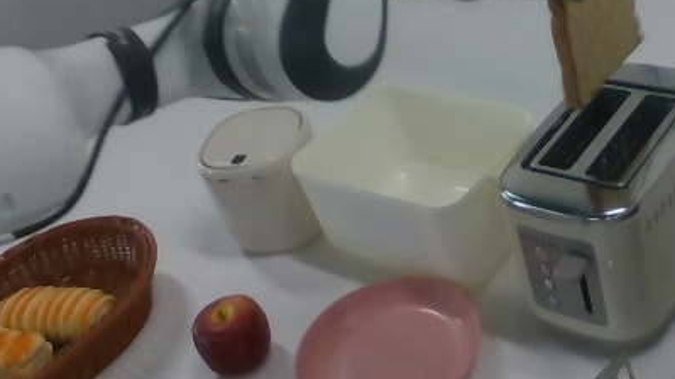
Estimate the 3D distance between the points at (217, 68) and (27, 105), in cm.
20.1
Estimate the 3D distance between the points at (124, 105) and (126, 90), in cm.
1.0
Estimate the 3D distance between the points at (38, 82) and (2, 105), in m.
0.03
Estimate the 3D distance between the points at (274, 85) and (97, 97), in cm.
11.6
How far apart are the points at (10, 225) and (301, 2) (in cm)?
22.6
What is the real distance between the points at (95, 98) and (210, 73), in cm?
9.1
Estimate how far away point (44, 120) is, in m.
0.55
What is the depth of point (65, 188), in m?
0.56
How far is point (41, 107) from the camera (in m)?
0.55
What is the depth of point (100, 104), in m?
0.68
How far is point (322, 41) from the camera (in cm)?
66.8
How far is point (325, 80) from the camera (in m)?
0.68
